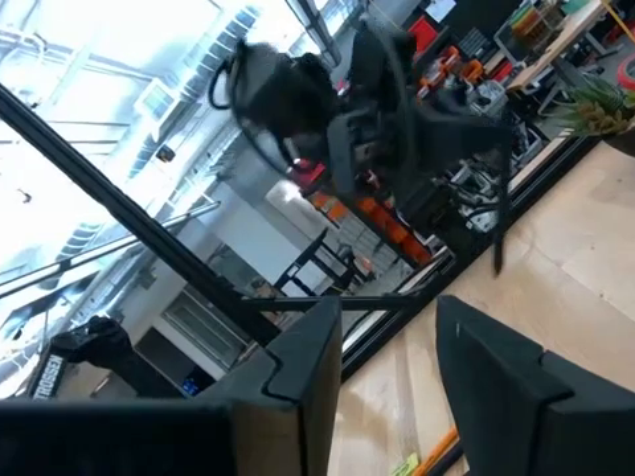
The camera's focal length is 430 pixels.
closest to cam between the spot at pixel (x=447, y=320) and the spot at pixel (x=588, y=120)?

Should be the spot at pixel (x=447, y=320).

From where the camera sits, does the spot at pixel (x=122, y=113) lie nearer than the spot at pixel (x=438, y=79)?

No

Of the spot at pixel (x=266, y=193) and the spot at pixel (x=626, y=275), which sits deeper in the scene?

The spot at pixel (x=266, y=193) is deeper.

How far from the spot at pixel (x=588, y=120) is the spot at pixel (x=438, y=79) in meters? No need to be exact.

Approximately 1.7m.

Checking: how far is the spot at pixel (x=151, y=288) from my camera right now in meters? No need to be exact.

4.4m from the camera.

